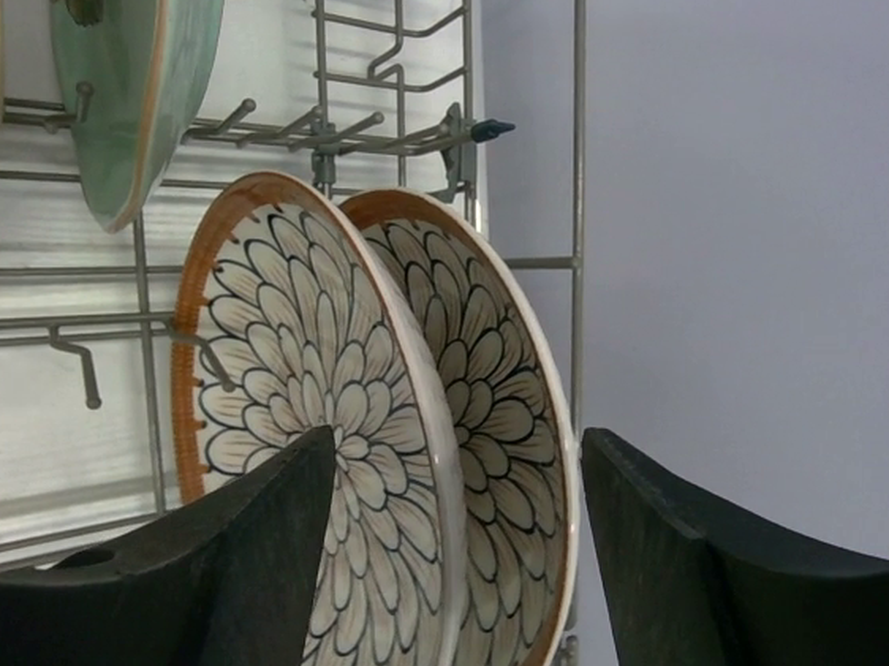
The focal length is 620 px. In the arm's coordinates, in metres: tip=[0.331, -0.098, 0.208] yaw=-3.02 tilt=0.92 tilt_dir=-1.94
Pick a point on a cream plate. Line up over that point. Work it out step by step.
Cream plate: pixel (310, 331)
Going straight down, the gripper lands at: (431, 433)
Error right in the image ≈ 0.002 m
Error up in the image ≈ 0.023 m
Image right, in the arm's axes = (cos(yaw), sin(yaw)) = (cos(-3.02), sin(-3.02)) = (-0.993, -0.121)
Image up, in the arm's axes = (-sin(yaw), cos(yaw)) = (0.121, -0.993)
Move = error right × image right + error up × image up = 0.002 × (-0.993, -0.121) + 0.023 × (0.121, -0.993) = (0.001, -0.023) m
New position = tip + move = (0.331, -0.098) + (0.001, -0.023) = (0.332, -0.121) m
Length of the move = √(0.001² + (-0.023)²) = 0.023 m
Lined up already (within 0.02 m)? 0.023 ≥ 0.02, so no
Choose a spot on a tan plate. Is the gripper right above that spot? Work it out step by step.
Tan plate: pixel (491, 351)
Going straight down, the gripper lands at: (431, 433)
Error right in the image ≈ 0.051 m
Error up in the image ≈ 0.015 m
Image right, in the arm's axes = (cos(yaw), sin(yaw)) = (cos(-3.02), sin(-3.02)) = (-0.993, -0.121)
Image up, in the arm's axes = (-sin(yaw), cos(yaw)) = (0.121, -0.993)
Move = error right × image right + error up × image up = 0.051 × (-0.993, -0.121) + 0.015 × (0.121, -0.993) = (-0.049, -0.021) m
New position = tip + move = (0.331, -0.098) + (-0.049, -0.021) = (0.282, -0.119) m
Length of the move = √((-0.049)² + (-0.021)²) = 0.053 m
Lined up (within 0.02 m)? 0.053 ≥ 0.02, so no
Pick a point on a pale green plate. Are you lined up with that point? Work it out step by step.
Pale green plate: pixel (166, 32)
Going straight down, the gripper lands at: (431, 433)
Error right in the image ≈ -0.058 m
Error up in the image ≈ 0.091 m
Image right, in the arm's axes = (cos(yaw), sin(yaw)) = (cos(-3.02), sin(-3.02)) = (-0.993, -0.121)
Image up, in the arm's axes = (-sin(yaw), cos(yaw)) = (0.121, -0.993)
Move = error right × image right + error up × image up = -0.058 × (-0.993, -0.121) + 0.091 × (0.121, -0.993) = (0.069, -0.083) m
New position = tip + move = (0.331, -0.098) + (0.069, -0.083) = (0.400, -0.181) m
Length of the move = √(0.069² + (-0.083)²) = 0.108 m
Lined up (within 0.02 m)? 0.108 ≥ 0.02, so no
